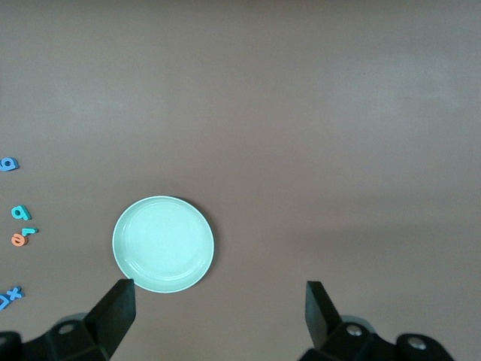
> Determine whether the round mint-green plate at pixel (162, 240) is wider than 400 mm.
No
